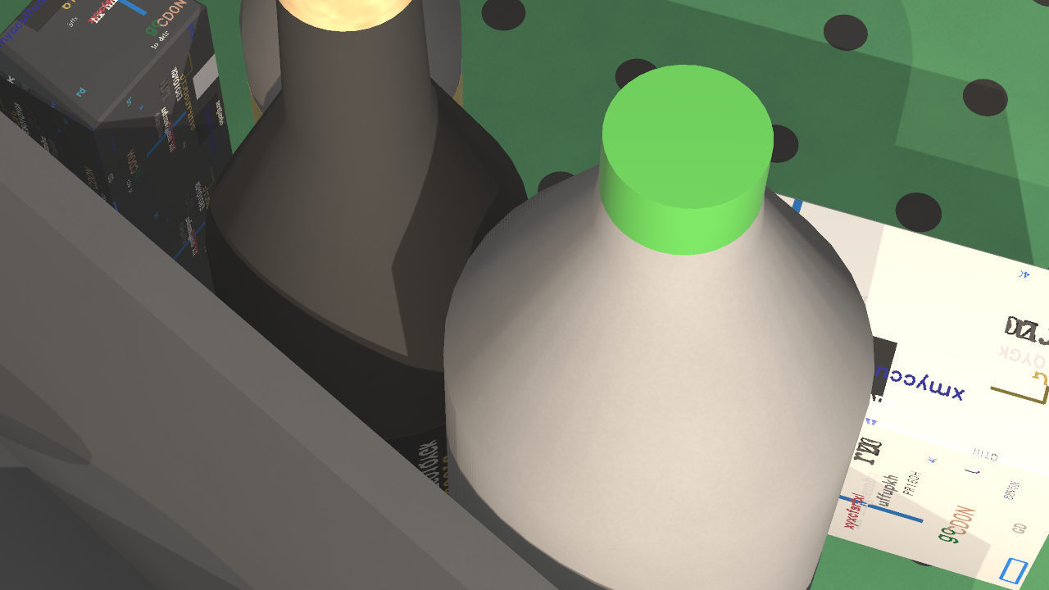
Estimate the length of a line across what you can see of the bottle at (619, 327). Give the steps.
Real size: about 8.6 cm
Edges: (445, 327), (870, 327)
Size in pixels = 870 - 445 = 425 px
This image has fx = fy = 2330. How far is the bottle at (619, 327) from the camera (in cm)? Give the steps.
Depth = focal length * real size / size in pixels = 2330 * 8.6 / 425 = 47.1 cm
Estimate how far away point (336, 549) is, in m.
0.514
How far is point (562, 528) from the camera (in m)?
0.459
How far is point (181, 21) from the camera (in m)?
0.557
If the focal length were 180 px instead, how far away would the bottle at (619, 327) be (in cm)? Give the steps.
Depth = focal length * real size / size in pixels = 180 * 8.6 / 425 = 3.6 cm
